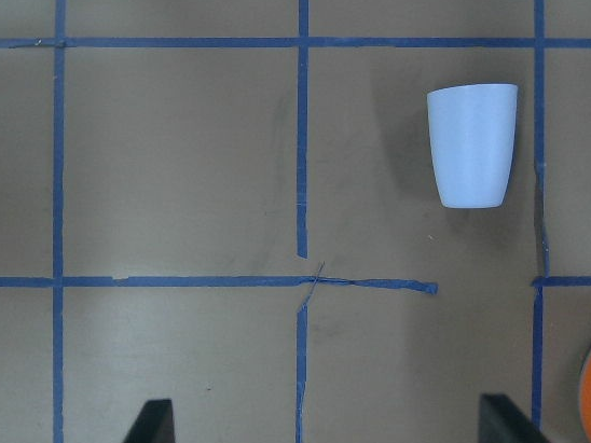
Along the viewing direction, how far away is the point at (558, 120)?
Answer: The depth of the point at (558, 120) is 20.2 inches.
Along the viewing direction, how far away is the point at (58, 381)?
Answer: The depth of the point at (58, 381) is 19.6 inches.
Along the viewing direction, how far away is the point at (406, 439)?
Answer: The depth of the point at (406, 439) is 20.0 inches.
Along the viewing direction, how far away is the point at (198, 396)?
Answer: The depth of the point at (198, 396) is 19.8 inches.
Along the viewing direction, how far away is the point at (68, 372)?
Answer: The depth of the point at (68, 372) is 19.6 inches.
Along the viewing direction, how far away is the point at (201, 180)?
Answer: The depth of the point at (201, 180) is 19.7 inches.
